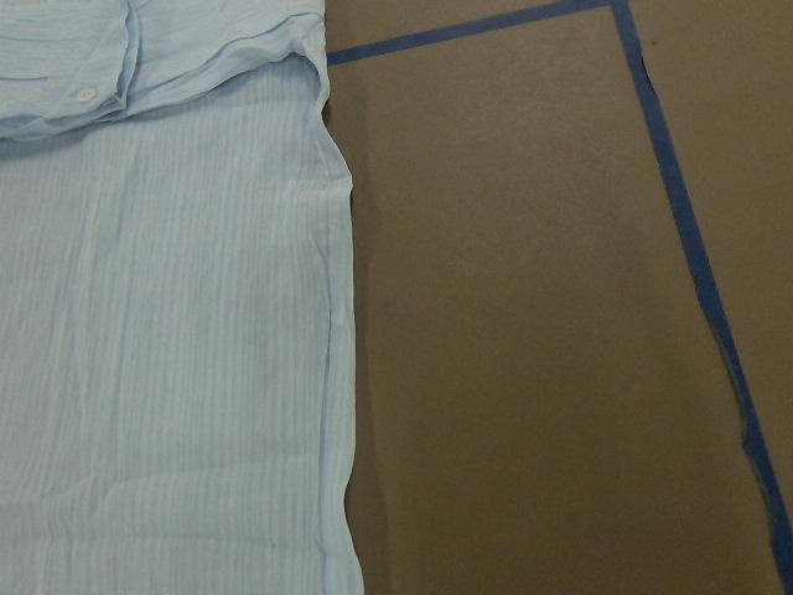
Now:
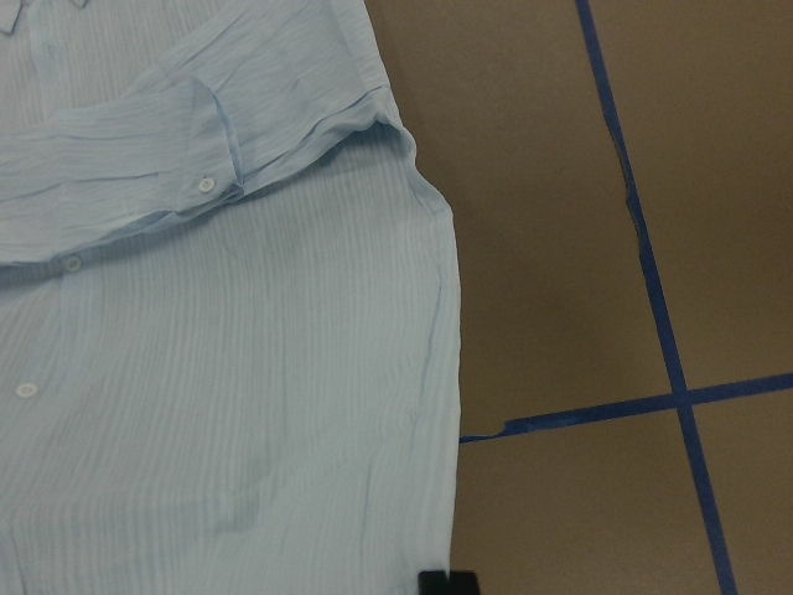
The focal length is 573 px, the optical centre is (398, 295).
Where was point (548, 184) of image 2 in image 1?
[603, 414]
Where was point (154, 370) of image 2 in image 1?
out of view
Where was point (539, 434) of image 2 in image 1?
out of view
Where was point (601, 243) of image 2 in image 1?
[695, 525]
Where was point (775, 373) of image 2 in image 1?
out of view
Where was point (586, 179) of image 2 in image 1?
[666, 410]
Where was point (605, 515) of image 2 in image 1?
out of view
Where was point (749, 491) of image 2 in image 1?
out of view
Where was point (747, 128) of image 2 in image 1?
out of view
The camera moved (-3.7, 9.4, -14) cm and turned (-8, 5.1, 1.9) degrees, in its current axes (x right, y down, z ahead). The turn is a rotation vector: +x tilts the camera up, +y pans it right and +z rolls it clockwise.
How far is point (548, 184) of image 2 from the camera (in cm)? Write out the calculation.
Same point in image 1: (603, 414)
Lens distortion: small
With the camera's turn undone = (603, 414) rotated by (8, -5.1, -1.9) degrees = (546, 325)
Disparity in y = 325 − 184 = 141 px
Pixels from centre = 325 − 295 = 30 px
Depth = (focal length × move down − pixels from centre × move ahead) / disparity = (573 × 9.4 − 30 × (-14)) / 141 = (5386.2 − (-420)) / 141 = 5806.2 / 141 = 41.2 cm
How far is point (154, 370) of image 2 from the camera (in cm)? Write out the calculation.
Same point in image 1: out of view, so can't triangulate
Estimated depth ≈ 37.9 cm
